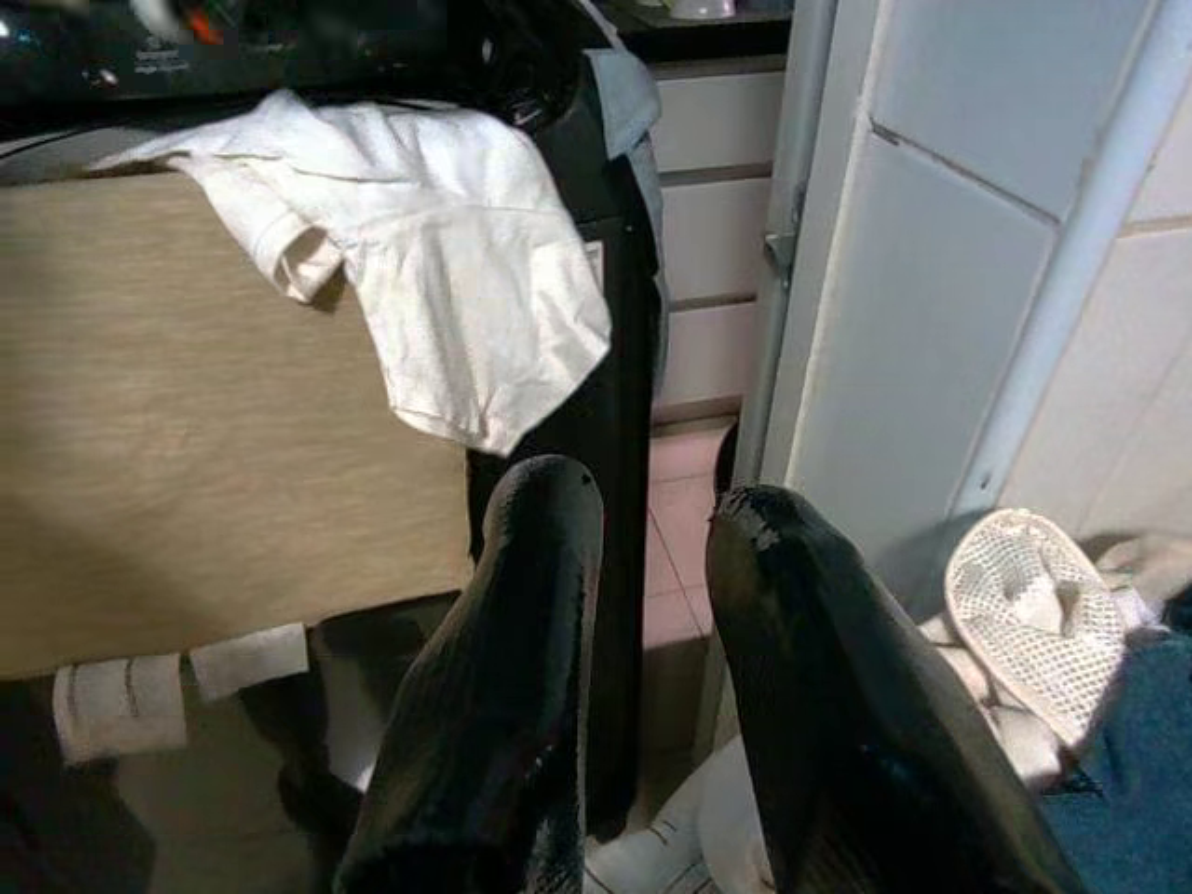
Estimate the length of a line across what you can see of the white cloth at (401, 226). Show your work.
Real size ≈ 19.7 cm
Edges: (257, 107), (585, 377)
Size in the image = √((585 − 257)² + (377 − 107)²) = 425 px
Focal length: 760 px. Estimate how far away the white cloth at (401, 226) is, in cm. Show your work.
Distance from the camera = focal length × real size ÷ size in the image = 760 × 19.7 ÷ 425 = 35.2 cm
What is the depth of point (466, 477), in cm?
44.6
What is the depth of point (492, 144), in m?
0.36
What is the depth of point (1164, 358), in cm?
23.5
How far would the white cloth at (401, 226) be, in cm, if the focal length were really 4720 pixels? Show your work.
Distance from the camera = focal length × real size ÷ size in the image = 4720 × 19.7 ÷ 425 = 218.8 cm
